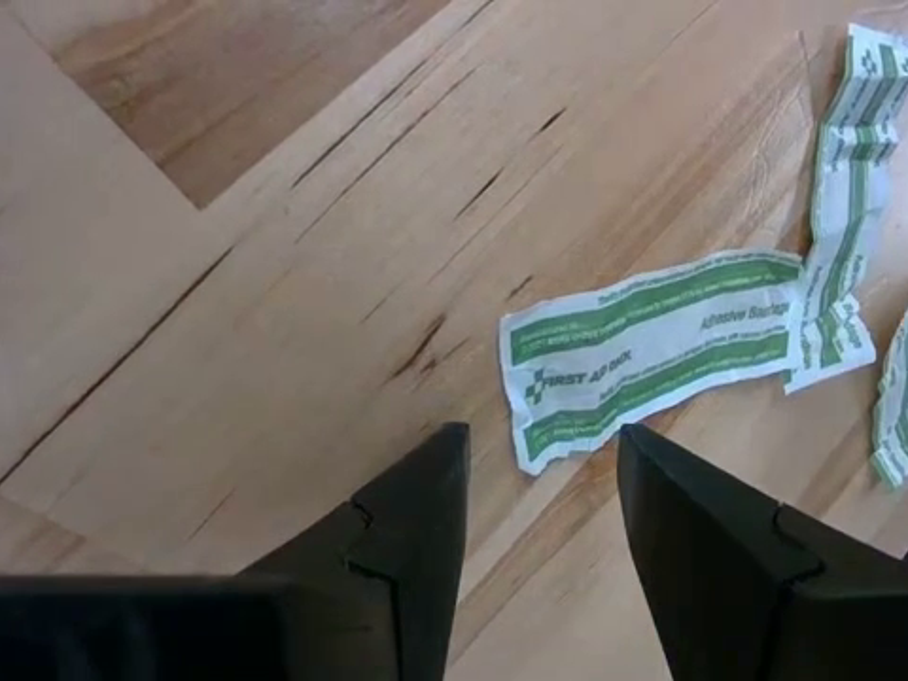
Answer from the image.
- Treating the image as a 2D array with row 0 at the bottom, is the long strip located at 850,180 in a lower-numbered row than the short strip located at 901,396?
= no
- The short strip located at 901,396 would vanish from the frame earliest under a pan in which direction, left or right?
= left
- If the gripper shifted slightly left, as seen from its camera, would its distance to the long strip located at 850,180 become smaller or larger?
= larger
